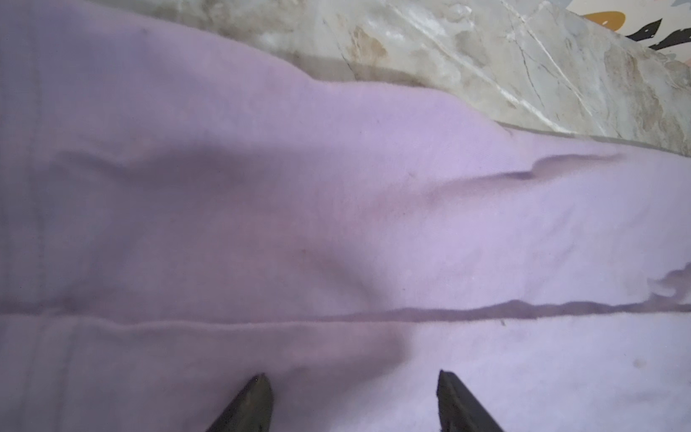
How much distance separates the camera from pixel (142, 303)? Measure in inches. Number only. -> 3.5
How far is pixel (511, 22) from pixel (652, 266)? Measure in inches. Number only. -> 7.3
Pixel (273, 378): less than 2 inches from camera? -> no
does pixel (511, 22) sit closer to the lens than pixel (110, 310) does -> no
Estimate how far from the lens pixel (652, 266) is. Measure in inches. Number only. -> 7.5
